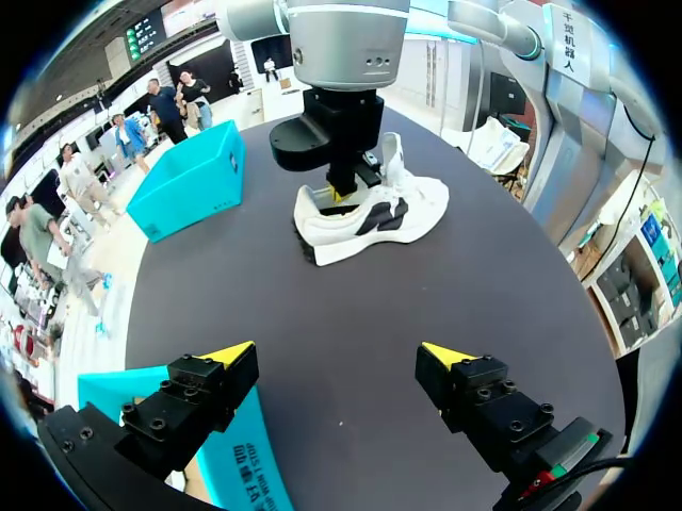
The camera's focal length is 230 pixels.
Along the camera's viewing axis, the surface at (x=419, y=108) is 118.1 inches out.
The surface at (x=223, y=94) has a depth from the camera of 187.7 inches.
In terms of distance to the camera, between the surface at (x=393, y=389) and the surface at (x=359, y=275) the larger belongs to the surface at (x=359, y=275).
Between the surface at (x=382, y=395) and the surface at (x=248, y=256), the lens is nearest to the surface at (x=382, y=395).
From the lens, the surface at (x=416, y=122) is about 27.8 inches away.
